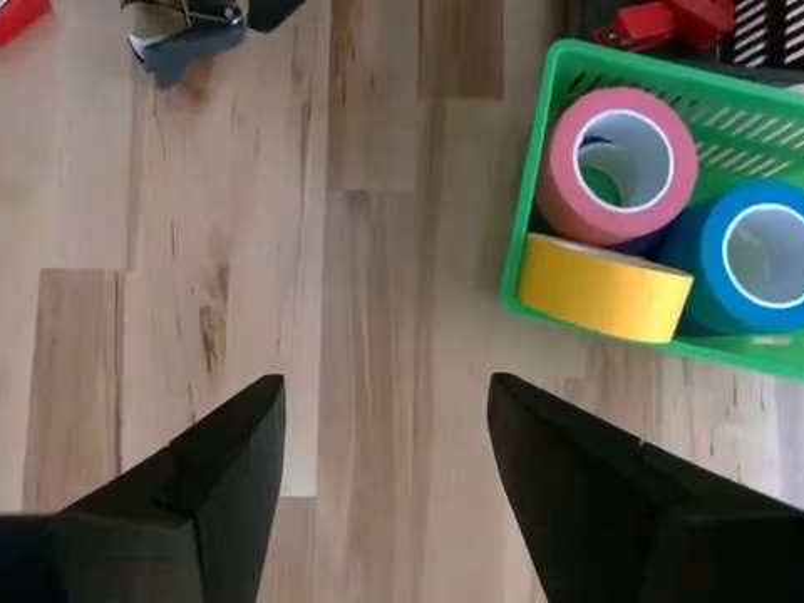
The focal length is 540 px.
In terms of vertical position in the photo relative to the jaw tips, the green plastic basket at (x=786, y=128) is further up.
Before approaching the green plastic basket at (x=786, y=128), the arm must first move 176mm to the right and 46mm up.
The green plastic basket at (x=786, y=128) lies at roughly 226mm from the camera.
